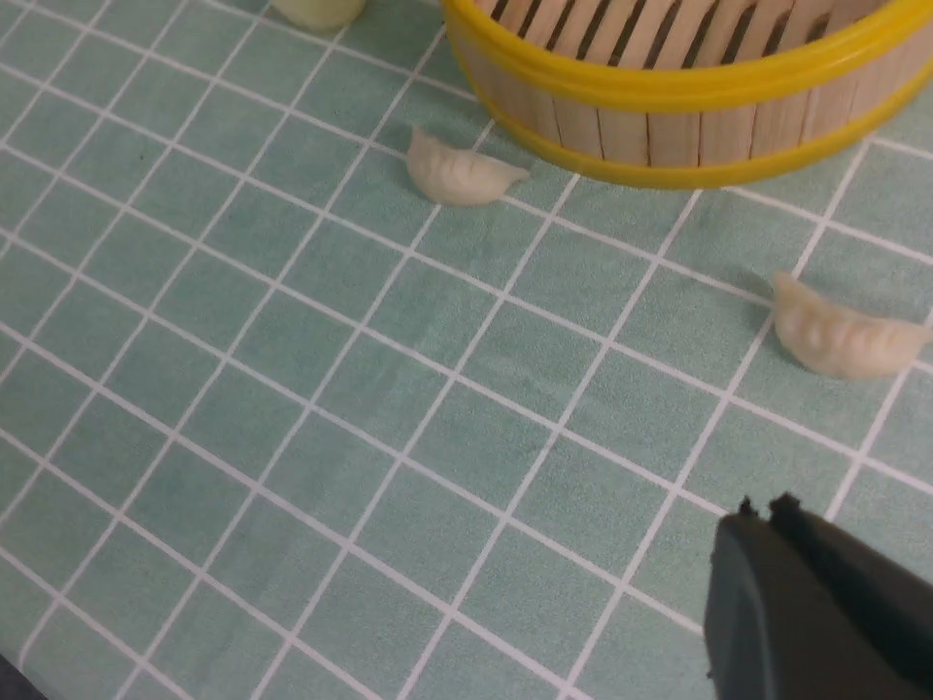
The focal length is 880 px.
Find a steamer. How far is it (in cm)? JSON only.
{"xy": [704, 117], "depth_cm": 31.9}
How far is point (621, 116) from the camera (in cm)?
32.8
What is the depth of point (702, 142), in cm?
33.5
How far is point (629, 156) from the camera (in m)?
0.353
